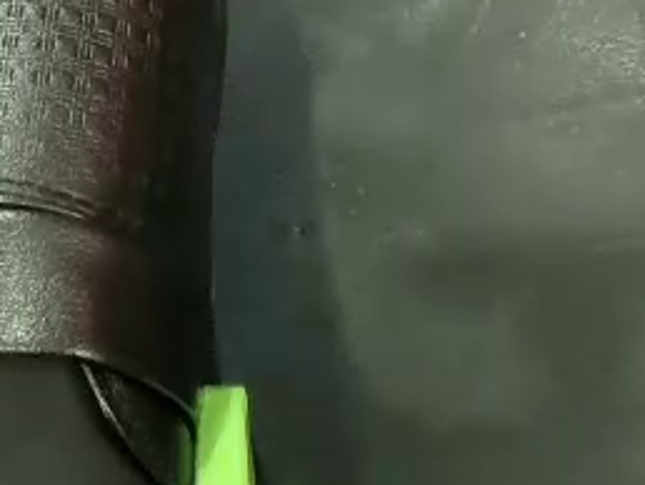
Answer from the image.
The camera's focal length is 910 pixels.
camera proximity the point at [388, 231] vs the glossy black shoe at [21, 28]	the glossy black shoe at [21, 28]
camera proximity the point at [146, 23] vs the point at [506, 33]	the point at [146, 23]
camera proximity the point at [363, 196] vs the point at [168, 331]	the point at [168, 331]
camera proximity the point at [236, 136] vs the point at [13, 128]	the point at [13, 128]
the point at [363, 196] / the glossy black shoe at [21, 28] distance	120 mm
